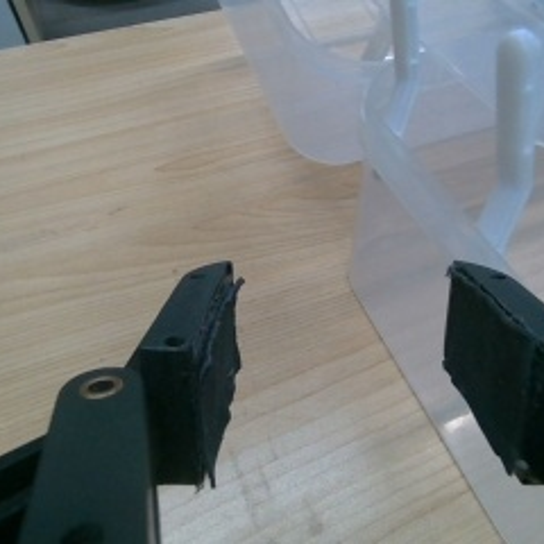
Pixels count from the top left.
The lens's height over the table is 8.3 in.
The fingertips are 4.7 in off the table.
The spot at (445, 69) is 4.6 in above the table.
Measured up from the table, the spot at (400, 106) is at 4.1 in.
